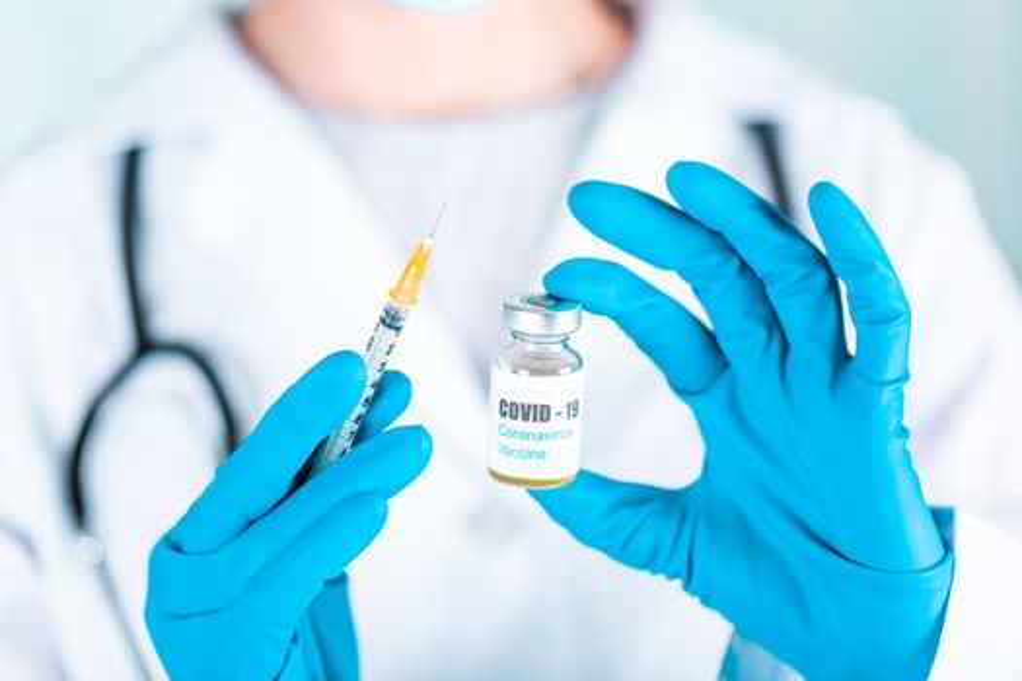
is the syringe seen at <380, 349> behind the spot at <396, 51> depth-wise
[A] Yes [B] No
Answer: B
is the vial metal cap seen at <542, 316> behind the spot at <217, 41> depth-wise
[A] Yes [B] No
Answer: B
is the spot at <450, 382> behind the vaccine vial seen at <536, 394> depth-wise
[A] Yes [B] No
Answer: A
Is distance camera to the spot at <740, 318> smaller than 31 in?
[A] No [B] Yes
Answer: B
